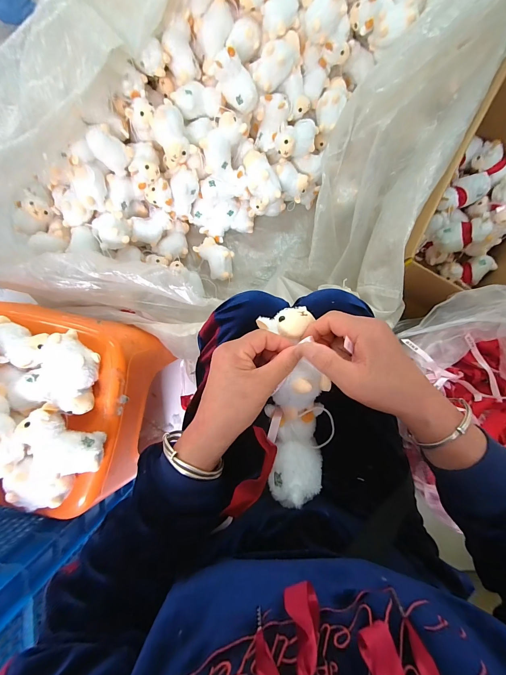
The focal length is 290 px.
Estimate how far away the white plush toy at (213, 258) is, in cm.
79.1
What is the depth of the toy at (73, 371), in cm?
45.4
